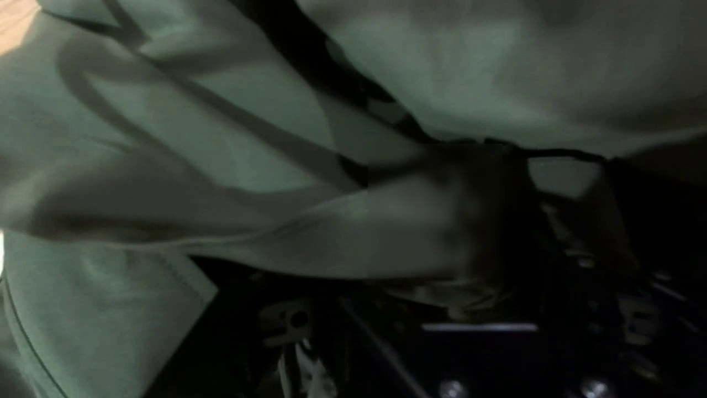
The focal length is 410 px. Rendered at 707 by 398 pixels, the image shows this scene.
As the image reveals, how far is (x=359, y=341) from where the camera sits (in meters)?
0.090

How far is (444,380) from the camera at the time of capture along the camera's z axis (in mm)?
71

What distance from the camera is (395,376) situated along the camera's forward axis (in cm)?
7.5

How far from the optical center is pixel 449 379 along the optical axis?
0.234 ft

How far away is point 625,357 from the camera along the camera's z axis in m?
0.078

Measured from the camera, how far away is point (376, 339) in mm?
85

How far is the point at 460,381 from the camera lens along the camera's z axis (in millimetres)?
72

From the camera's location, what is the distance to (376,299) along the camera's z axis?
0.322 ft
